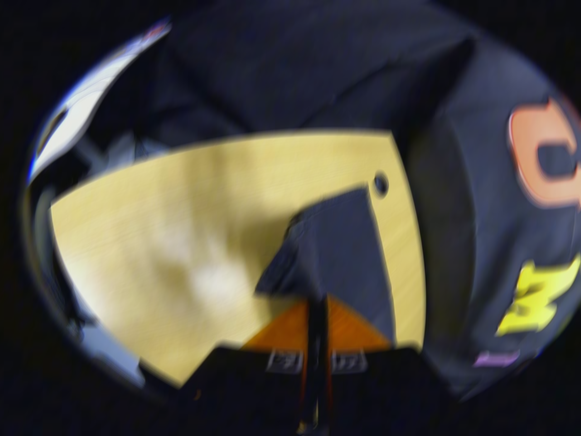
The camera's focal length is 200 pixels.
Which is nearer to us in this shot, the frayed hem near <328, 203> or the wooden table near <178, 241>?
The wooden table.
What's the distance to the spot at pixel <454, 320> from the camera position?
~15.1in.
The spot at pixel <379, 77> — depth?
~15.8in.
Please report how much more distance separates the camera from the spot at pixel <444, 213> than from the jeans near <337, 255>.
~4.2in.
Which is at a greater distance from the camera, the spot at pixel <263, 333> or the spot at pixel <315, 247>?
The spot at pixel <315, 247>.
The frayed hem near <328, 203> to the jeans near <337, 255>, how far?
~3.9in.
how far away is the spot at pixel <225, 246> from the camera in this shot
~9.0in.
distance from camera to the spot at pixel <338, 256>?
~12.1in.
